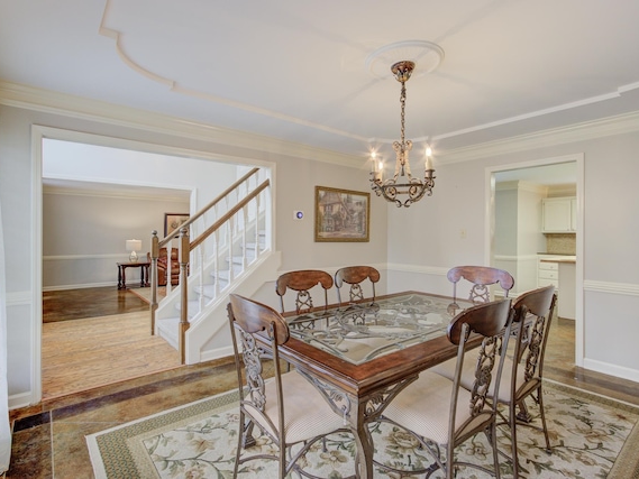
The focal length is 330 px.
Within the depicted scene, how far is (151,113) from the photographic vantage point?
9.23ft

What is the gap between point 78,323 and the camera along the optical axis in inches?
174

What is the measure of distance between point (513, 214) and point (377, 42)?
18.1 ft

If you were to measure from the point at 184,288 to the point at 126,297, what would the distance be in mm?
3934

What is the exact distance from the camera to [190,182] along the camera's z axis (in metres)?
6.06

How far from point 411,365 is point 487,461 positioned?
39.9 inches

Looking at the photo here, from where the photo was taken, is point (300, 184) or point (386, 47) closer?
point (386, 47)

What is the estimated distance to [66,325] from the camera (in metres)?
4.30

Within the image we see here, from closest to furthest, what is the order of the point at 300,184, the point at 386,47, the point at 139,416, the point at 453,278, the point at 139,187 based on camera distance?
the point at 386,47
the point at 139,416
the point at 453,278
the point at 300,184
the point at 139,187

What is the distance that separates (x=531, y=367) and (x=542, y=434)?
2.03 feet

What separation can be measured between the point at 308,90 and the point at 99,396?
281 cm

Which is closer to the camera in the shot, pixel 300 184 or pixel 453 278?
pixel 453 278

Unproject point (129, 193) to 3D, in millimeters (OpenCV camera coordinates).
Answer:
(-4397, -1065, 7541)

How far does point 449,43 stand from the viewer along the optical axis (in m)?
1.85

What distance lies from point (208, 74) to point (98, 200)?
263 inches

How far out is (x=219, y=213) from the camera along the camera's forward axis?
510 centimetres

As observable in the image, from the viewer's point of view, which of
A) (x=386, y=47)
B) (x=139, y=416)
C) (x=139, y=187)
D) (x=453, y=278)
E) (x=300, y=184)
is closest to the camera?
(x=386, y=47)

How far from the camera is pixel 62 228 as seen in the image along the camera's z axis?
22.7 ft

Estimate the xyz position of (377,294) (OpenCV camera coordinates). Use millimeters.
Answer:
(819, 778, 4707)

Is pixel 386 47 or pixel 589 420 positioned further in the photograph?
pixel 589 420

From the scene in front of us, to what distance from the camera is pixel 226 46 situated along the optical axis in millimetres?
1886

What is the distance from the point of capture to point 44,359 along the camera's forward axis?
317cm

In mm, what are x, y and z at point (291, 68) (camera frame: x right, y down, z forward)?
(-185, -1105, 2140)
